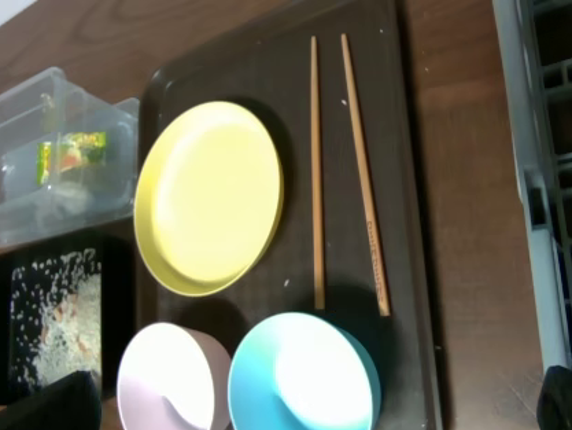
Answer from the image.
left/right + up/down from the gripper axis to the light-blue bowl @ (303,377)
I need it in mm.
left by 6 mm / down by 174 mm
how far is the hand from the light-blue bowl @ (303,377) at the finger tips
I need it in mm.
roughly 273 mm
